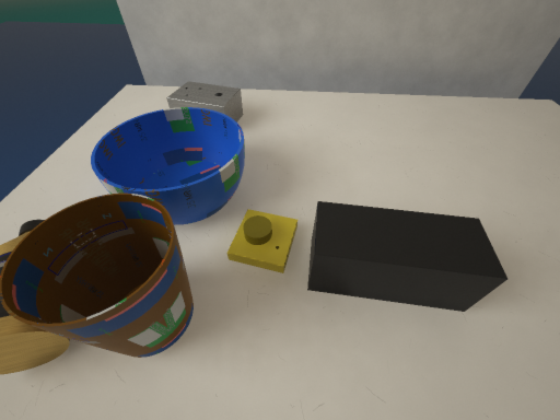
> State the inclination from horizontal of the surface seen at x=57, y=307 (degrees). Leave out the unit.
84
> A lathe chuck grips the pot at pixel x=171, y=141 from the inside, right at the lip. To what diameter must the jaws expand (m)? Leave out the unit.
0.16
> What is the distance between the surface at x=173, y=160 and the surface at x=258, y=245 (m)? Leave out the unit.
0.21
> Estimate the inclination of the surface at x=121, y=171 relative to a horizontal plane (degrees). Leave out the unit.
73
